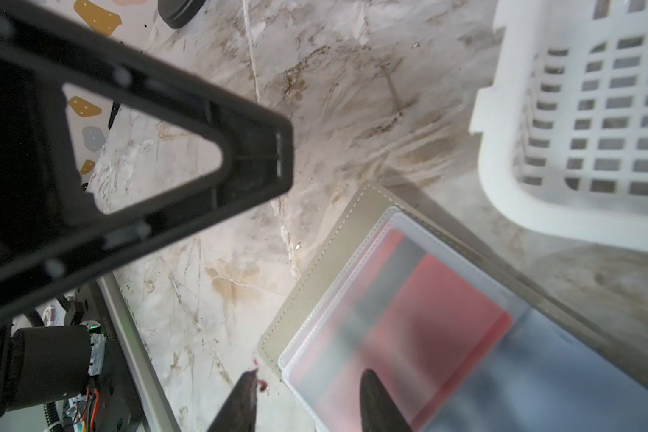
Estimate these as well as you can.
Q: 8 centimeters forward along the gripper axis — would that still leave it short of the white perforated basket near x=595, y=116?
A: Nope
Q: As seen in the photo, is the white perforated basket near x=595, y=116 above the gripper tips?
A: Yep
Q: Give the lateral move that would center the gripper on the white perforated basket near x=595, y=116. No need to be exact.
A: Right: 11 centimeters
